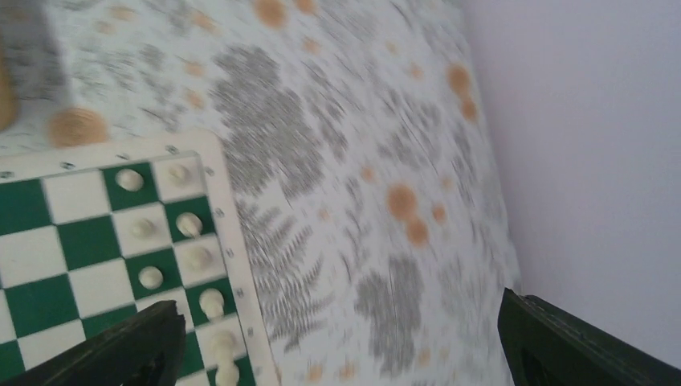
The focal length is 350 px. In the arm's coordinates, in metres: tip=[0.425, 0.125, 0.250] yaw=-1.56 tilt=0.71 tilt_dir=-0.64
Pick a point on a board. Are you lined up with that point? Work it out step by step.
Board: pixel (74, 257)
Spot straight below the gripper: (229, 258)
Error right in the image ≈ -0.114 m
Error up in the image ≈ 0.004 m
Image right, in the arm's axes = (cos(yaw), sin(yaw)) = (cos(-1.56), sin(-1.56)) = (0.011, -1.000)
Image up, in the arm's axes = (-sin(yaw), cos(yaw)) = (1.000, 0.011)
Move = error right * image right + error up * image up = -0.114 * (0.011, -1.000) + 0.004 * (1.000, 0.011) = (0.003, 0.114) m
Target = tip + move = (0.425, 0.125) + (0.003, 0.114) = (0.428, 0.239) m
Distance to move = sqrt(0.003^2 + 0.114^2) = 0.114 m
Lined up (within 0.02 m)? 0.114 >= 0.02, so no
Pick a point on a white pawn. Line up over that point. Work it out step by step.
White pawn: pixel (128, 178)
Spot straight below the gripper: (229, 258)
Error right in the image ≈ -0.080 m
Error up in the image ≈ 0.067 m
Image right, in the arm's axes = (cos(yaw), sin(yaw)) = (cos(-1.56), sin(-1.56)) = (0.011, -1.000)
Image up, in the arm's axes = (-sin(yaw), cos(yaw)) = (1.000, 0.011)
Move = error right * image right + error up * image up = -0.080 * (0.011, -1.000) + 0.067 * (1.000, 0.011) = (0.066, 0.081) m
Target = tip + move = (0.425, 0.125) + (0.066, 0.081) = (0.491, 0.206) m
Distance to move = sqrt(0.066^2 + 0.081^2) = 0.104 m
Lined up already (within 0.02 m)? 0.104 >= 0.02, so no
